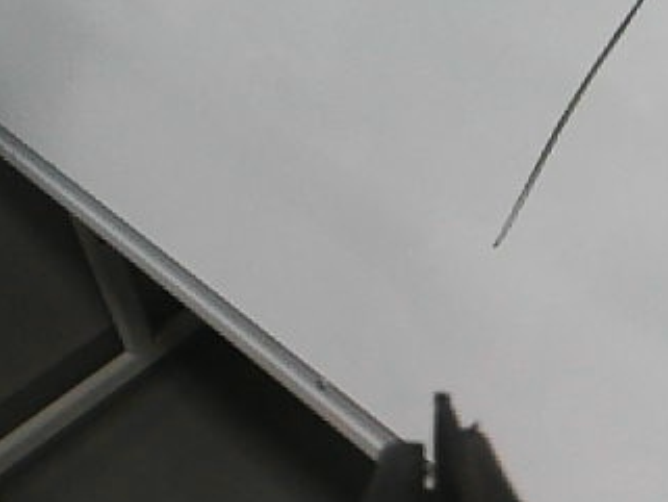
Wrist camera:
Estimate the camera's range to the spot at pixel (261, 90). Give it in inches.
20.4 in
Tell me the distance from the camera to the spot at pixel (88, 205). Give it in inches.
24.5 in
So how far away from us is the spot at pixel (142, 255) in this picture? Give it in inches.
23.1 in
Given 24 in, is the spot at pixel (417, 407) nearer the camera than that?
yes
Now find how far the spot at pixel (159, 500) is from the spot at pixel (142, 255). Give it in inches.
31.4 in
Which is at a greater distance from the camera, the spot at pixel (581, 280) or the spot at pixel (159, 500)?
the spot at pixel (159, 500)
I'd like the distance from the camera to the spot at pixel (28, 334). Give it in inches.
48.7 in
